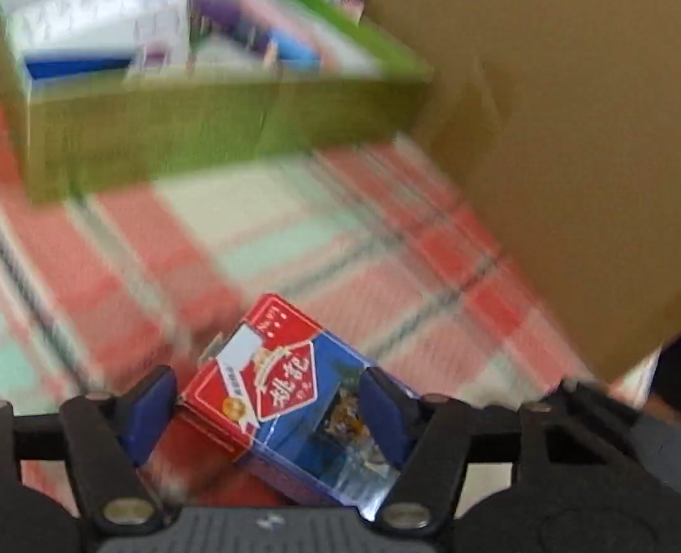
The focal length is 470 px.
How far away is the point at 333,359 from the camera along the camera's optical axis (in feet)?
0.54

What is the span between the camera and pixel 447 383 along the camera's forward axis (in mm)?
226

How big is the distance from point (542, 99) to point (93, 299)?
0.939 ft

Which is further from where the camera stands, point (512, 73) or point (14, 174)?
point (512, 73)

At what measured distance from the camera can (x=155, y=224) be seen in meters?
0.22

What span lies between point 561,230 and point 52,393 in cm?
29.8

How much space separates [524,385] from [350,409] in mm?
139

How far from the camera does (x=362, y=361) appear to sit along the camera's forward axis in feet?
0.55

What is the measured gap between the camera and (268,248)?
240 mm

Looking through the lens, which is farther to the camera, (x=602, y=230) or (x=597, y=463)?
(x=602, y=230)

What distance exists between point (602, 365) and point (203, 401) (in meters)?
0.26

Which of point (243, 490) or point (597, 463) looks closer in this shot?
point (597, 463)

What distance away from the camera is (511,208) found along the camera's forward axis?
0.32 m

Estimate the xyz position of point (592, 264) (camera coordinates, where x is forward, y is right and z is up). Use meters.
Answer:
(0.274, 0.164, 0.007)

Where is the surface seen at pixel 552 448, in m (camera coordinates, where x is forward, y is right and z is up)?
(0.089, 0.046, -0.036)

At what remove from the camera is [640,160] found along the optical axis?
23.4cm

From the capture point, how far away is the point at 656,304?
240 mm

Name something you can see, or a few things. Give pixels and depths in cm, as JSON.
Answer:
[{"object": "green open box", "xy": [216, 137], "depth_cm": 25.3}, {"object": "card box", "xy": [286, 409], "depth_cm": 14.7}, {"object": "tall cardboard sheet", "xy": [596, 112], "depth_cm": 24.9}]
